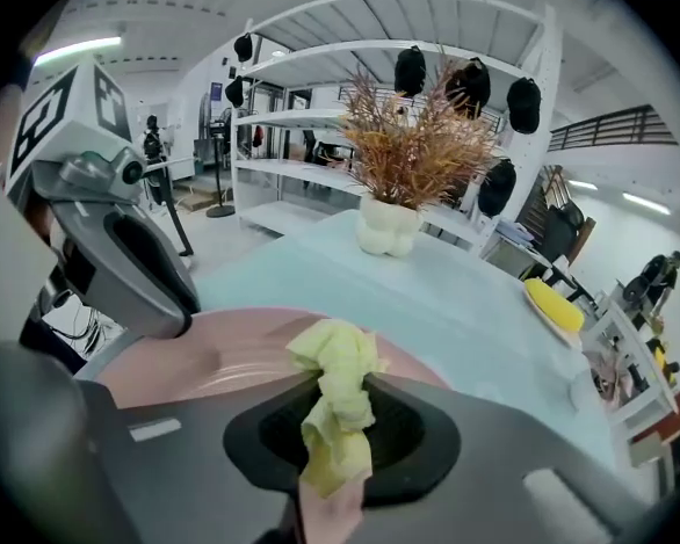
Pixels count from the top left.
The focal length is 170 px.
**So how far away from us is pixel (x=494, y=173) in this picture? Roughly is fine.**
approx. 55 centimeters

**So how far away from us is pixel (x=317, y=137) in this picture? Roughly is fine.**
approx. 196 centimeters

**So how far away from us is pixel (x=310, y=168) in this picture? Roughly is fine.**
approx. 124 centimeters

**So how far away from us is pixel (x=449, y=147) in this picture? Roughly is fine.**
approx. 15 centimeters

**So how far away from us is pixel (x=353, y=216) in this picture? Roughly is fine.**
approx. 40 centimeters

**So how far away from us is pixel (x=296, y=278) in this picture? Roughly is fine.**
approx. 20 centimeters

